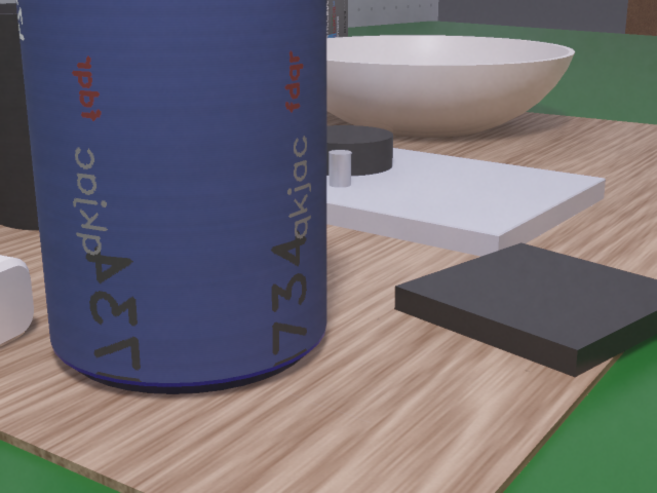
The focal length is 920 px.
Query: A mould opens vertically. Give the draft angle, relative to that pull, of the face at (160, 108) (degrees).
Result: About 0 deg
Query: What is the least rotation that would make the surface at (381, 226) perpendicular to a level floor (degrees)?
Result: About 0 deg
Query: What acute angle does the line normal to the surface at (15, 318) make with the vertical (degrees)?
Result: About 90 deg
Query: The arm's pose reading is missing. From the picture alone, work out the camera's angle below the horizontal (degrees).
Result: About 18 deg
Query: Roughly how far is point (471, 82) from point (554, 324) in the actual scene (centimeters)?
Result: About 25 centimeters
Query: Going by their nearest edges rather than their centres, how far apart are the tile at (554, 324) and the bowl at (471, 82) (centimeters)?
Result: About 18 centimeters
